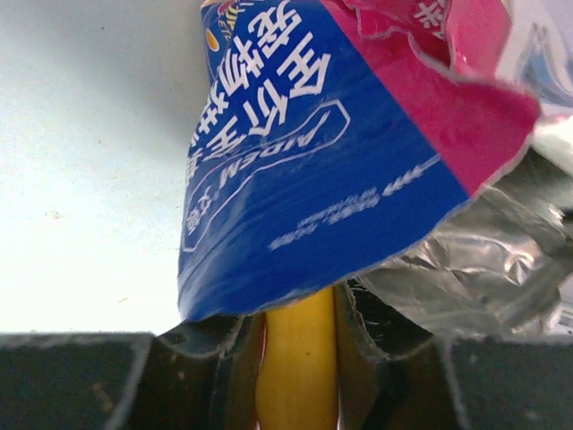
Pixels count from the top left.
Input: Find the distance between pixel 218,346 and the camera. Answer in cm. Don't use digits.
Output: seven centimetres
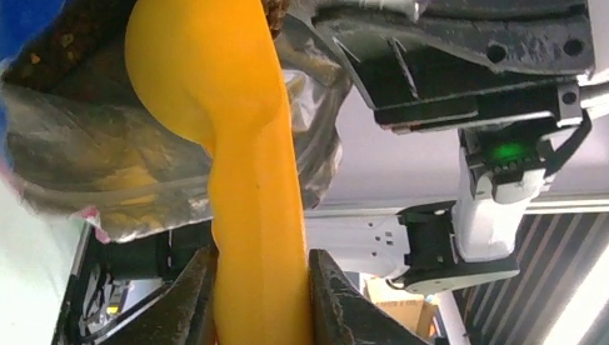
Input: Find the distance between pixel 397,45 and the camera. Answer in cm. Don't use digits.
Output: twenty-four centimetres
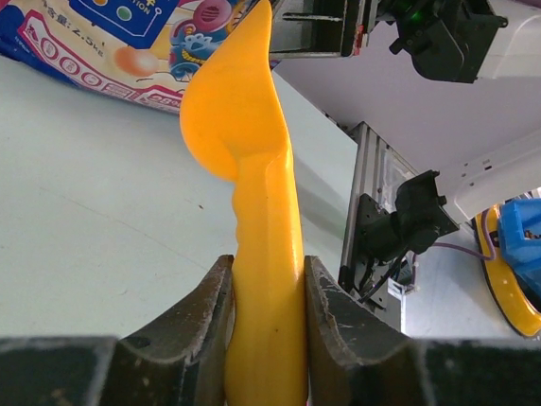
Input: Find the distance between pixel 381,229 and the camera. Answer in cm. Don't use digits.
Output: fifty-nine centimetres
